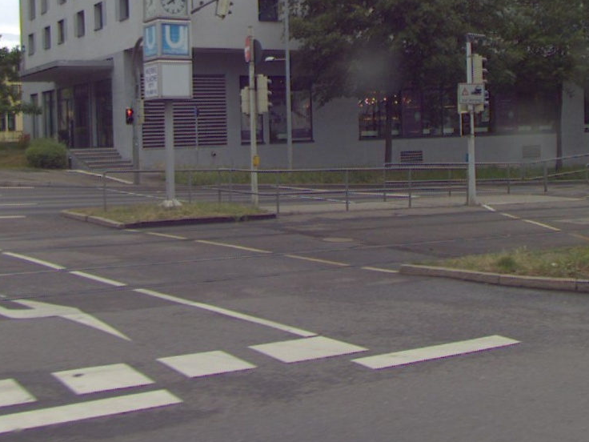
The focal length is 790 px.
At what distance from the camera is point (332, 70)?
1386 inches

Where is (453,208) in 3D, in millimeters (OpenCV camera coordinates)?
(3525, -300, 18179)

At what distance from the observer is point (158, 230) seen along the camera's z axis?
1325 centimetres

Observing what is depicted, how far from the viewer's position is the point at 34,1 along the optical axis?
4883cm

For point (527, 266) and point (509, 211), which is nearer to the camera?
point (527, 266)

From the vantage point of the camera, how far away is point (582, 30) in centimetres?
4211

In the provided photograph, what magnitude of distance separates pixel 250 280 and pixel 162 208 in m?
7.31

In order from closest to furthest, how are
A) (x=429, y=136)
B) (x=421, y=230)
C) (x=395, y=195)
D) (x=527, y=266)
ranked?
(x=527, y=266) → (x=421, y=230) → (x=395, y=195) → (x=429, y=136)

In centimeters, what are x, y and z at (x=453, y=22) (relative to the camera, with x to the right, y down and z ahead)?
(687, -832, 3448)

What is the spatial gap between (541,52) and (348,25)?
10.6 metres

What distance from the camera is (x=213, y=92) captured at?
40.5 m

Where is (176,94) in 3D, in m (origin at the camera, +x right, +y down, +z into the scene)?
(-2.46, -2.52, 16.05)

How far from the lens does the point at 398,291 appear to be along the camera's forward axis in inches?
318

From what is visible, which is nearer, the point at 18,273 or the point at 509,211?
the point at 18,273

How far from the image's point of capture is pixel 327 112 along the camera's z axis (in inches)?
1761

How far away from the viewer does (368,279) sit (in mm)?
8722

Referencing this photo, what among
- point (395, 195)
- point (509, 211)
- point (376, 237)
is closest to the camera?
point (376, 237)

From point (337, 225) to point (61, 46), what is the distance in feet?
115

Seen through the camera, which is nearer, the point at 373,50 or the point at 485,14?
the point at 373,50

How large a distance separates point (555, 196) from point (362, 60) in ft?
48.6

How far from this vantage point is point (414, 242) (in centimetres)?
1227

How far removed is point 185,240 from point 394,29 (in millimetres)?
23049

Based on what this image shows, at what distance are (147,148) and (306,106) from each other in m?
10.0
